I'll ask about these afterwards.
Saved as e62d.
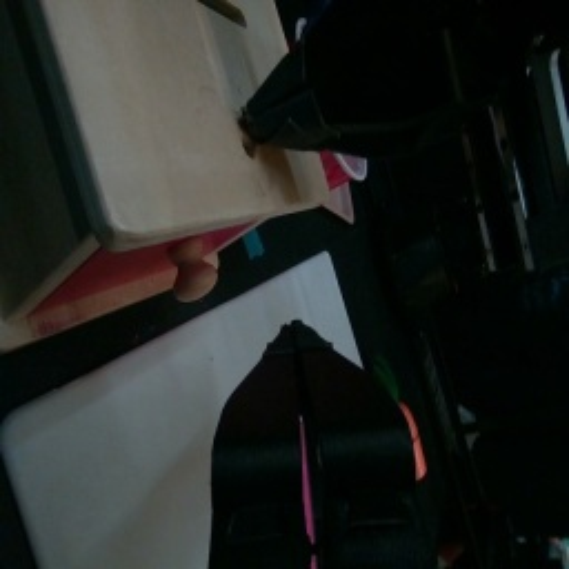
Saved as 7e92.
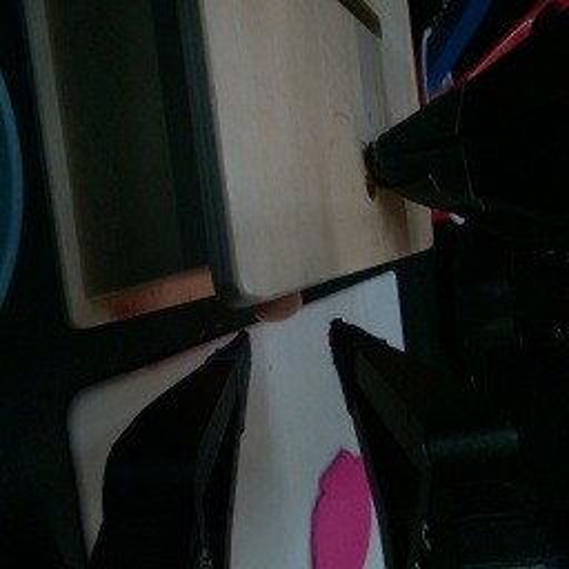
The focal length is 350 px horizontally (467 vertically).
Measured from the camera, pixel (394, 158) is 136 millimetres away.
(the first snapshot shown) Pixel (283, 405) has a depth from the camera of 89 millimetres.
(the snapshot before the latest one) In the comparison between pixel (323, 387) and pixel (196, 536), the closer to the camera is pixel (196, 536).
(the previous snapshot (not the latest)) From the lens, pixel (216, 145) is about 134 millimetres away.
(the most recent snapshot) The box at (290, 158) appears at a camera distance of 104 millimetres.
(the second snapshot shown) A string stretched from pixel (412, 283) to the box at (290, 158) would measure 345 millimetres.
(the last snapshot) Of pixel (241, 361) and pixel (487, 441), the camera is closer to pixel (487, 441).
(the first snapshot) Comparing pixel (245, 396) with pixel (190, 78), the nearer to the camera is pixel (245, 396).
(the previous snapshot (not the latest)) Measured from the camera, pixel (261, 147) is 157 millimetres away.
